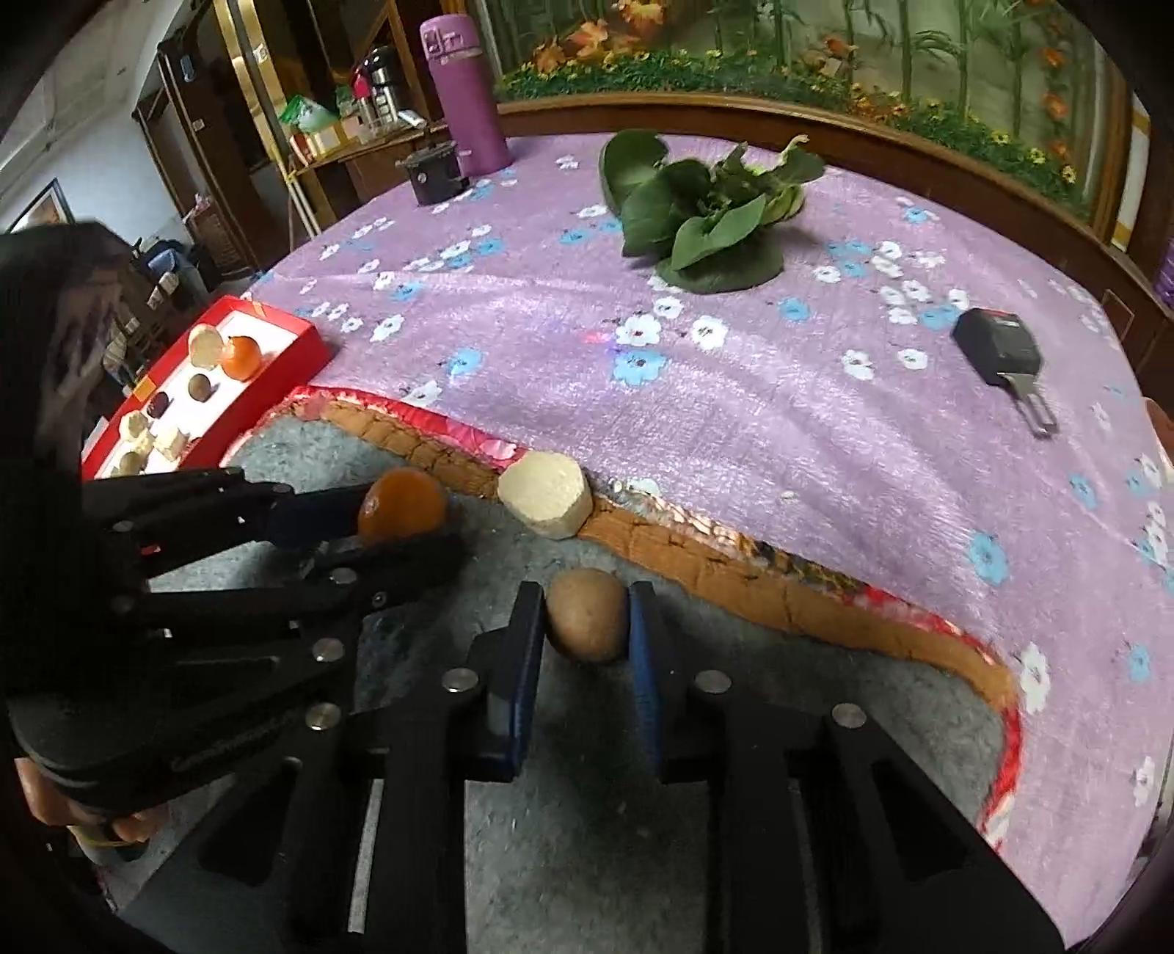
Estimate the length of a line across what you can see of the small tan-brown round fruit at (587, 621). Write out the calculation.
Physical size ≈ 2.6 cm
Edge pixels: (587, 568), (587, 664)
Size in pixels = 664 − 568 = 96 px
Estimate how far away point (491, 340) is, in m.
0.230
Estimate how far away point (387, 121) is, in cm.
114.4
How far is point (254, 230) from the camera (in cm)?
247.8
